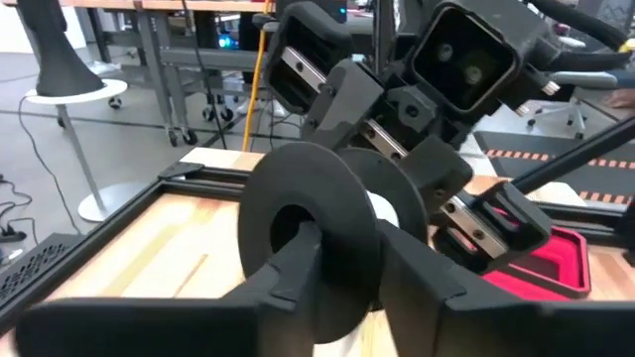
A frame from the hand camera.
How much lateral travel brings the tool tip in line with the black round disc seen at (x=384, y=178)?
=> 1.6 centimeters to the right.
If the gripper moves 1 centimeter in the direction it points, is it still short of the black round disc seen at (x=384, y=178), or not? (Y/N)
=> Y.
